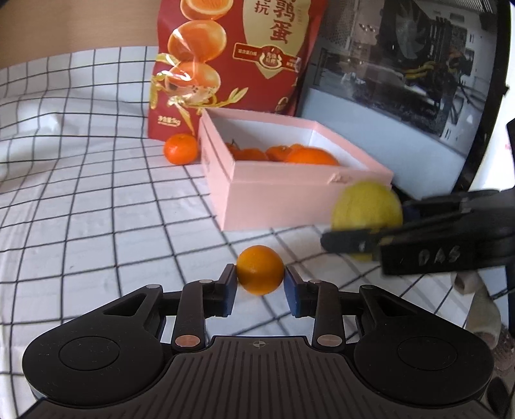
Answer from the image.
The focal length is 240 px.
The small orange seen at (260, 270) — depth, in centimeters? Depth: 14.1 cm.
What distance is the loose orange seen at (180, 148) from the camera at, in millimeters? It's about 288 mm away.
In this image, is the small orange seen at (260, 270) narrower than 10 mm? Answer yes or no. no
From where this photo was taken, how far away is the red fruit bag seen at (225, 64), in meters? I'd say 0.303 m.
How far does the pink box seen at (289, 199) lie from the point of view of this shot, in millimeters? The pink box seen at (289, 199) sits about 215 mm away.
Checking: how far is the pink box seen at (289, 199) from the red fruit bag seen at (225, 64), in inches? I'd say 9.3 in.
